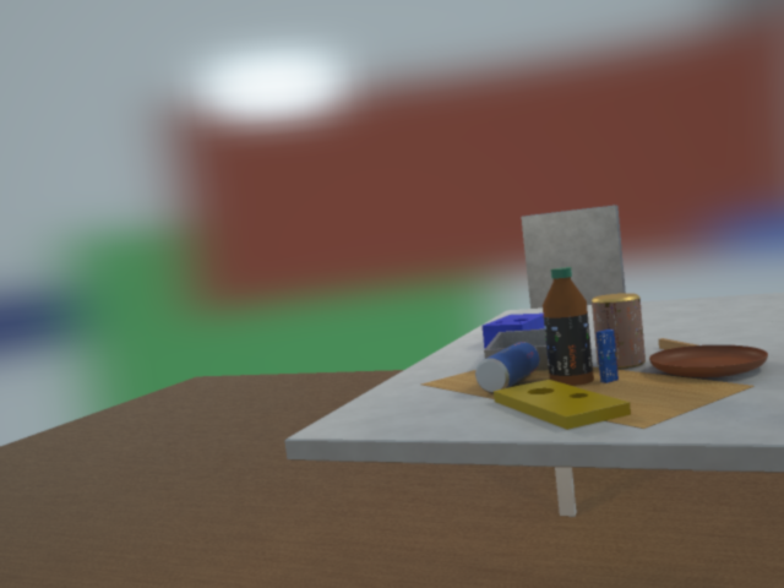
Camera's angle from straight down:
85 degrees
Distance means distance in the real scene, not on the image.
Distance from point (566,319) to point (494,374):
5 inches
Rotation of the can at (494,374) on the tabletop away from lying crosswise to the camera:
58 degrees
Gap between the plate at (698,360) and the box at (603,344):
2 inches
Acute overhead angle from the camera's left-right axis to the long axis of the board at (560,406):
70 degrees
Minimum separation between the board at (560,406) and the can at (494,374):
1 inch
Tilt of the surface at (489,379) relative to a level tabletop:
90 degrees
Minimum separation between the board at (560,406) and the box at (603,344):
3 inches
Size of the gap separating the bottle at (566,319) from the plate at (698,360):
3 inches
